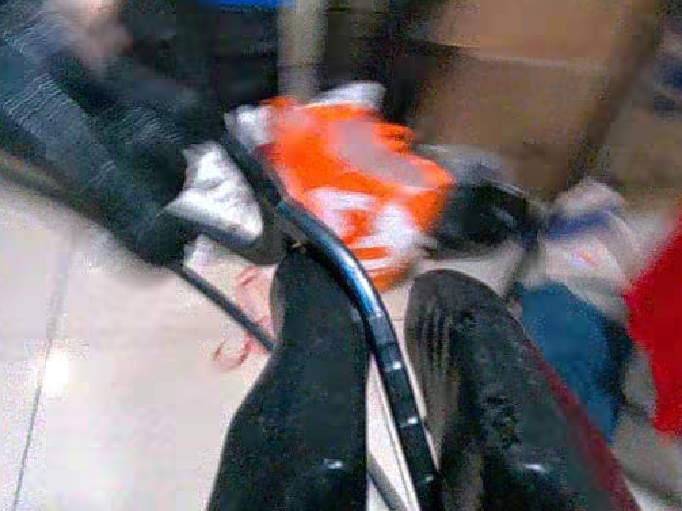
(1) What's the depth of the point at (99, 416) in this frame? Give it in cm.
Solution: The depth is 89.4 centimetres.
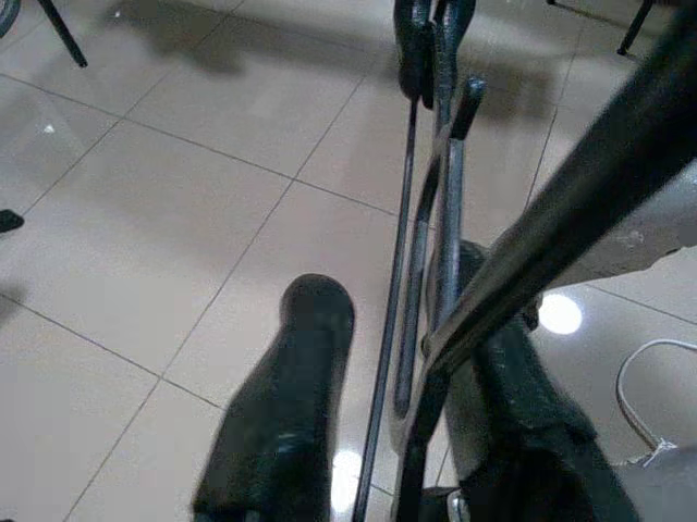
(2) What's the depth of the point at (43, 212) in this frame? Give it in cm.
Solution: The depth is 106.6 centimetres.
